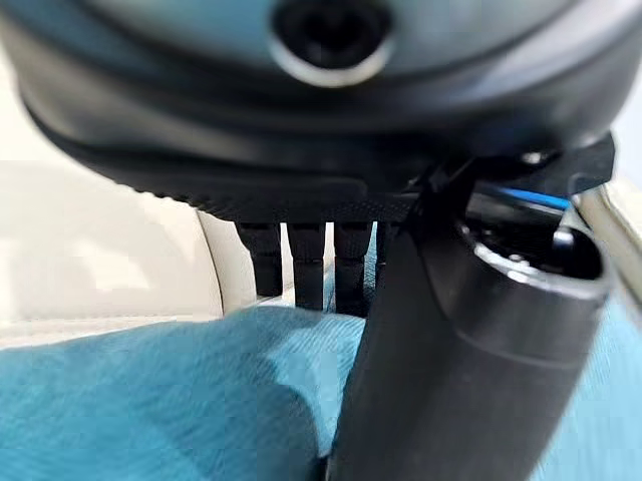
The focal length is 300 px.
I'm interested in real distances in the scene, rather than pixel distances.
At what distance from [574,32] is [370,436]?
0.079m

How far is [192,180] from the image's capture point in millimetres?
67

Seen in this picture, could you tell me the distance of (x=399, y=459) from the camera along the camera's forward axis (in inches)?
2.53

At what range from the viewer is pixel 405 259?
2.41 inches

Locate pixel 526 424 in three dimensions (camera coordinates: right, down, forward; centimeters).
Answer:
(3.4, 3.0, 5.4)

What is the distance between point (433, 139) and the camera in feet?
0.179

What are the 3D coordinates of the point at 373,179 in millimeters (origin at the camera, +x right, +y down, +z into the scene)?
(8, -16, 65)

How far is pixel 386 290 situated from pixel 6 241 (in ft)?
0.759

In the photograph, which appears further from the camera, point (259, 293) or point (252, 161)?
point (259, 293)

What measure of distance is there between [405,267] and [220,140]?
0.044m

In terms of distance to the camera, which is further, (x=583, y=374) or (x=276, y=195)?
(x=583, y=374)

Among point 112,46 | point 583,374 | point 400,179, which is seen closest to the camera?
point 112,46

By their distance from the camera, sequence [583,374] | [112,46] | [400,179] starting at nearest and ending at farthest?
[112,46], [400,179], [583,374]

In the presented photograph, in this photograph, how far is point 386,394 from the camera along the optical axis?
0.064 m

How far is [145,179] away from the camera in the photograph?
66 mm

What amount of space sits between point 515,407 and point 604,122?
0.052 meters

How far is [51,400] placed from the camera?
9.7 centimetres

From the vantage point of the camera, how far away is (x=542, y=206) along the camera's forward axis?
5.4 cm

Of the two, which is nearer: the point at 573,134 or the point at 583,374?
the point at 573,134

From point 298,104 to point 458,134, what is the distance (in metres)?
0.028

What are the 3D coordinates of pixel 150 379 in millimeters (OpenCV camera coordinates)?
(-58, 40, 95)

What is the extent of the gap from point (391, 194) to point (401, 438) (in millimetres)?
52

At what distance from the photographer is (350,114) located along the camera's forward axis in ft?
0.165
